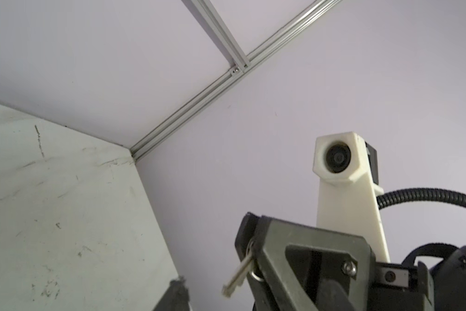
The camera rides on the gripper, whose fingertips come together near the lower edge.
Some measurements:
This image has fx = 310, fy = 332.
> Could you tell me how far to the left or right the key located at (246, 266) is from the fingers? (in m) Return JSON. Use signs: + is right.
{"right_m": -0.004}
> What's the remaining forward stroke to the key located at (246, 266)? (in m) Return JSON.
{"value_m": 0.035}
